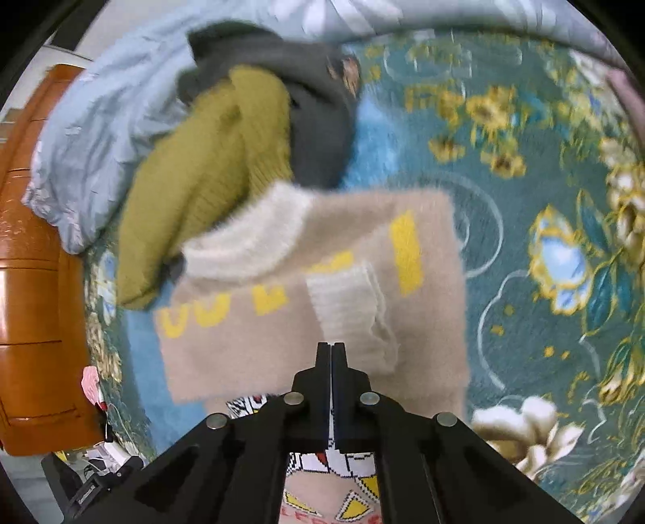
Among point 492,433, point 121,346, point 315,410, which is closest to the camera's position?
point 315,410

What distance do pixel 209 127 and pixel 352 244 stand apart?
0.198 meters

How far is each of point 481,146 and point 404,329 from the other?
17.9 cm

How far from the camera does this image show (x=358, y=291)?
182mm

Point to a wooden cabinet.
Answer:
(32, 282)

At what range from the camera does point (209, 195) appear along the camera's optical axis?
8.67 inches

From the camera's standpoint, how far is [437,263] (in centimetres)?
17.7

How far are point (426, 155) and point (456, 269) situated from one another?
106mm

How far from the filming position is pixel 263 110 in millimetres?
187

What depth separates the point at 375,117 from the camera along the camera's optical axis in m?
0.208

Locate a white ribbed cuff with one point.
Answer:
[343,302]

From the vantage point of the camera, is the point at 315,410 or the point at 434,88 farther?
the point at 434,88

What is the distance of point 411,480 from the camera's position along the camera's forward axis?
4.1 cm

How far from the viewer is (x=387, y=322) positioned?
0.177 metres

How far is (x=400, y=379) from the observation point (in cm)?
17.1

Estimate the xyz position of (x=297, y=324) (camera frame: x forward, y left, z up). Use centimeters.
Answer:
(19.3, 2.2, -3.5)

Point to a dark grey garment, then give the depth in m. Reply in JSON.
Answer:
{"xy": [319, 121], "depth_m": 0.194}

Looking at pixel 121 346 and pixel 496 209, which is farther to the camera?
pixel 121 346

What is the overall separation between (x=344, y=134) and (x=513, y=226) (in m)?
0.171

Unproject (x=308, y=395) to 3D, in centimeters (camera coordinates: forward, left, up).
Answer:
(8.2, 0.6, -4.1)
